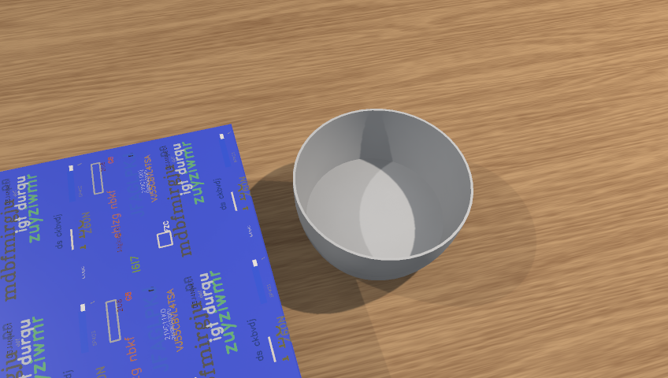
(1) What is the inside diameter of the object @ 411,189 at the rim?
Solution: 117 millimeters
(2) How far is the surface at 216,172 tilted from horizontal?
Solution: 0 deg
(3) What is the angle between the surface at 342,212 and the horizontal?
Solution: 0 deg
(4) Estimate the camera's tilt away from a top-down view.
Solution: 32 deg
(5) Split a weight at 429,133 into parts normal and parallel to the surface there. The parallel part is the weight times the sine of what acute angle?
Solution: 88 deg
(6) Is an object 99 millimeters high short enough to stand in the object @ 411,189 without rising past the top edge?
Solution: no
